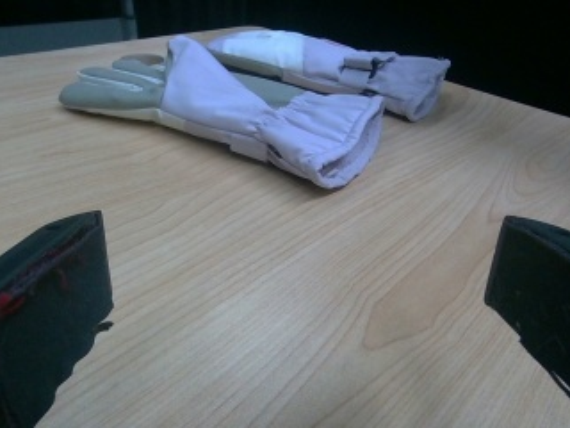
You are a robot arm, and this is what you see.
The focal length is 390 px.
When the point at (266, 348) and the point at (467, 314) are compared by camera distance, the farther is the point at (467, 314).
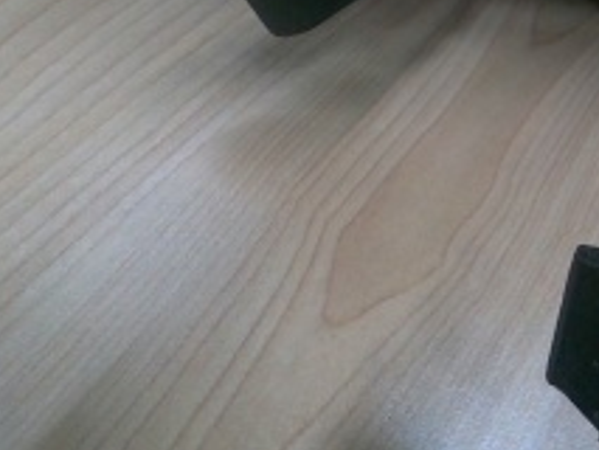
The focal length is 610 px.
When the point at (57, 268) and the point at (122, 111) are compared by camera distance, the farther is the point at (122, 111).
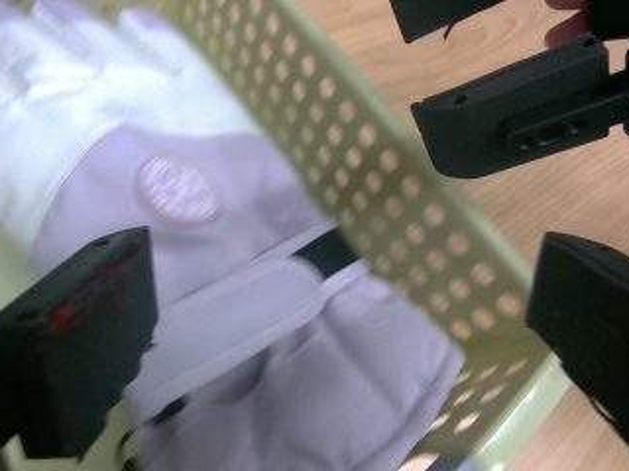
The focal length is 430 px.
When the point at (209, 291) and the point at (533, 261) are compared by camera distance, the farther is the point at (533, 261).
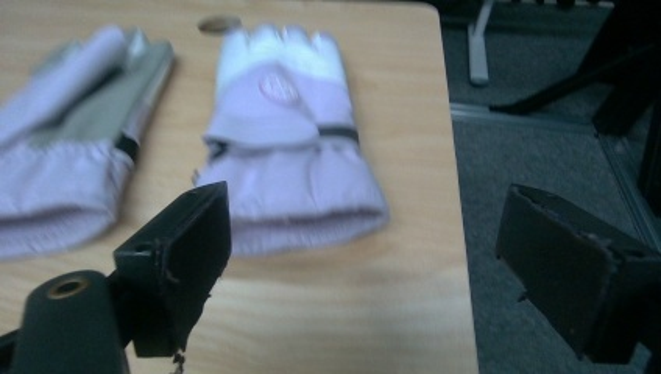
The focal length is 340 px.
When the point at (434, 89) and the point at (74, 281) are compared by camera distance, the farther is the point at (434, 89).
